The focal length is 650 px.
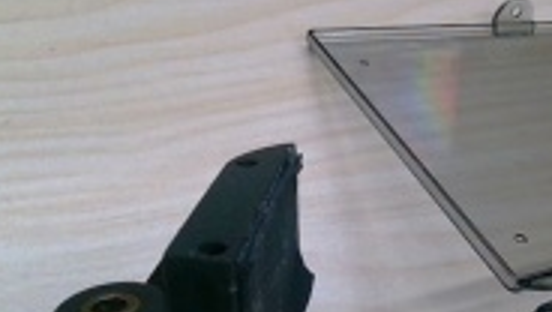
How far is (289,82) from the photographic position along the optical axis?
0.709 feet

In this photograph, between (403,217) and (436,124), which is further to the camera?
(436,124)

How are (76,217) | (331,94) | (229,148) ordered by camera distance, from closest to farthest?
(76,217) < (229,148) < (331,94)

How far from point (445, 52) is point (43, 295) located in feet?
0.52

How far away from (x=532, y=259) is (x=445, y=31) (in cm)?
12.9

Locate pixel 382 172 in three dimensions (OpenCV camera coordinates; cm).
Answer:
(3.4, 0.5, 20.1)

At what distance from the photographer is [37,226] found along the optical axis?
17.1 centimetres

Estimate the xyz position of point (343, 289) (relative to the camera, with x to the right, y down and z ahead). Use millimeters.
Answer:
(18, 36, 174)

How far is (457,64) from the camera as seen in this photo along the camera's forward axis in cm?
23.7

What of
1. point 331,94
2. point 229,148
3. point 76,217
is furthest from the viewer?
point 331,94

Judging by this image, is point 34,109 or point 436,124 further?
point 436,124

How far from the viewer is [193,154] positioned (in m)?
0.19

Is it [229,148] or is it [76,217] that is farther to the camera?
[229,148]

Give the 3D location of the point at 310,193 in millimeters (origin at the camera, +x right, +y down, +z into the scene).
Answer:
(11, 11, 191)

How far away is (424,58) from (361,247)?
0.09 m

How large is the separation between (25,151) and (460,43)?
15.4 cm

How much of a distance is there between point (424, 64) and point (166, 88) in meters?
0.09

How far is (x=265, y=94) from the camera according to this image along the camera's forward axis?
21.1 cm

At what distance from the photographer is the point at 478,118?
0.22 m

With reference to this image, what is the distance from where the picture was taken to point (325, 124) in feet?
0.68

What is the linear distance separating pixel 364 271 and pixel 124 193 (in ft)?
0.22

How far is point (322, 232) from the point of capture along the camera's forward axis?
0.603 feet

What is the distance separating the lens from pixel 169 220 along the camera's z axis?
0.584 ft
